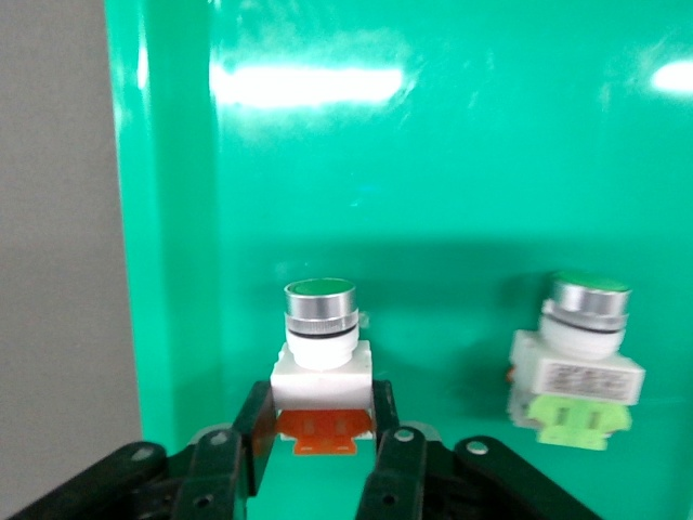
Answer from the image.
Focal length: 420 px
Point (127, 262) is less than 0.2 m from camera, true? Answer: Yes.
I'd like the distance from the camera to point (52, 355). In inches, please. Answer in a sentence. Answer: In this image, the depth of point (52, 355) is roughly 7.8 in.
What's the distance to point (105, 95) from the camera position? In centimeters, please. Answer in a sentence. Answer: Along the camera's viewing axis, point (105, 95) is 17.0 cm out.
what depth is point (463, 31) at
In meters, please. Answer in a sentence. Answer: Point (463, 31) appears at a camera distance of 0.155 m.
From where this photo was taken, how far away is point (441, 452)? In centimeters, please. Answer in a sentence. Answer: Point (441, 452) is at a depth of 11.9 cm.
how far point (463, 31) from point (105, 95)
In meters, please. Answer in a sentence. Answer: The 3D distance between point (463, 31) and point (105, 95) comes to 0.145 m.
